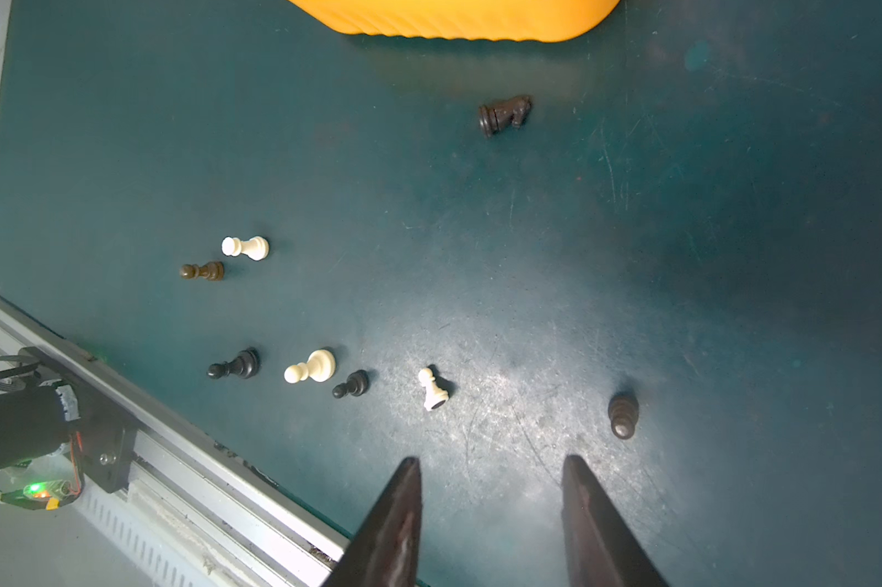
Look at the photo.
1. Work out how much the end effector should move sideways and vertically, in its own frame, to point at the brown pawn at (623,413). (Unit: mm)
75 mm to the right; 61 mm down
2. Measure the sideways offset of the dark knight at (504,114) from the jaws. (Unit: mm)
14 mm to the right
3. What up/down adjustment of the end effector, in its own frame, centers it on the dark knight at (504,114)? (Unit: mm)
67 mm up
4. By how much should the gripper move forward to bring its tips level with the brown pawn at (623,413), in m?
0.081 m
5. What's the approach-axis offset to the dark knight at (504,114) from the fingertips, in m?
0.183 m
